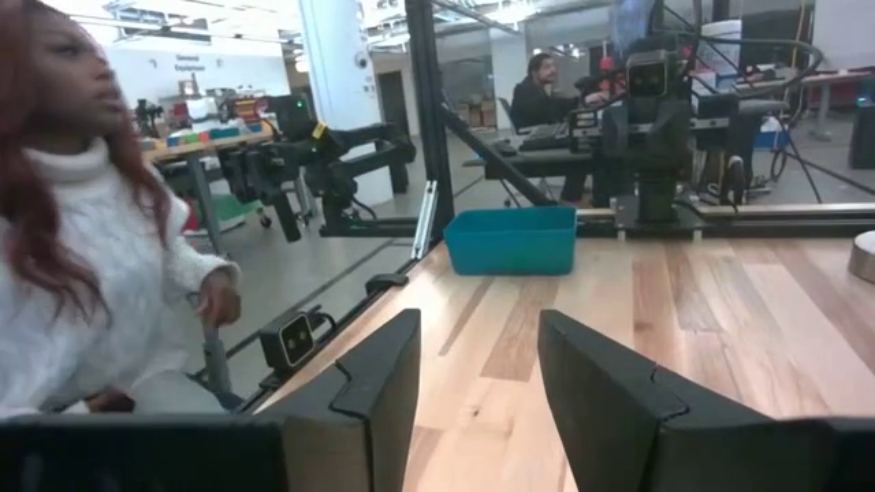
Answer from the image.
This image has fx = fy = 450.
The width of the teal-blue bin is 6.9 in.
